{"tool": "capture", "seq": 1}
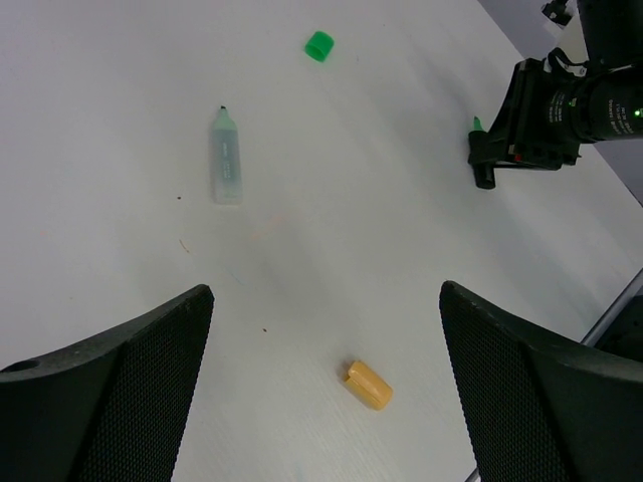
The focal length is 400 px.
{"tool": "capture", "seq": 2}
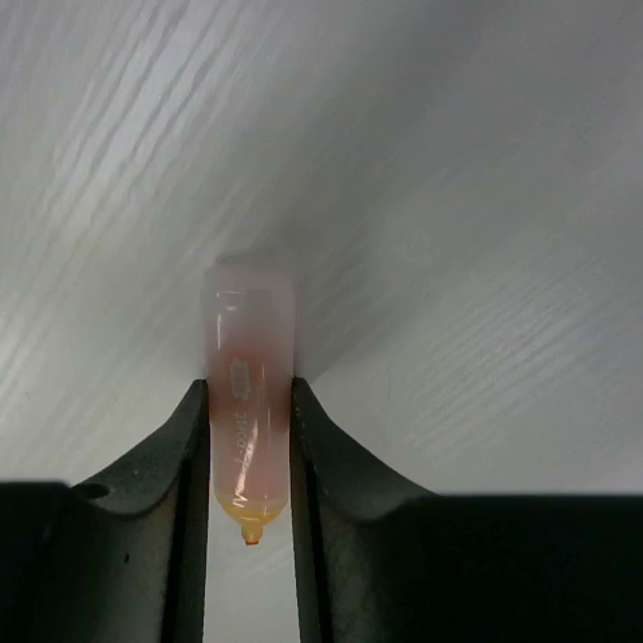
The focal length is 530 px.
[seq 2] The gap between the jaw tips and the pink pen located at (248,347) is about 1.6 centimetres.
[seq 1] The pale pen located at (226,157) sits 25.5 centimetres from the gripper's fingertips.
